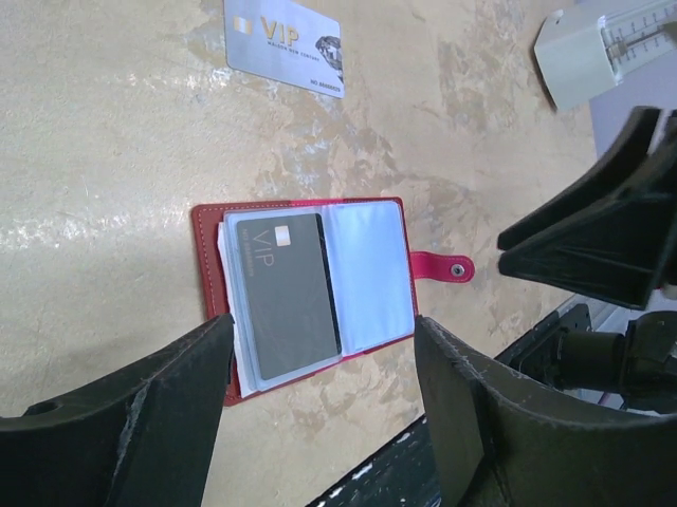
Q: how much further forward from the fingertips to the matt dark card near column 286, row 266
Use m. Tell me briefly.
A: 0.068 meters.
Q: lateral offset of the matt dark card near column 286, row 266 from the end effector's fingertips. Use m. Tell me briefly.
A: Close to 0.024 meters left.
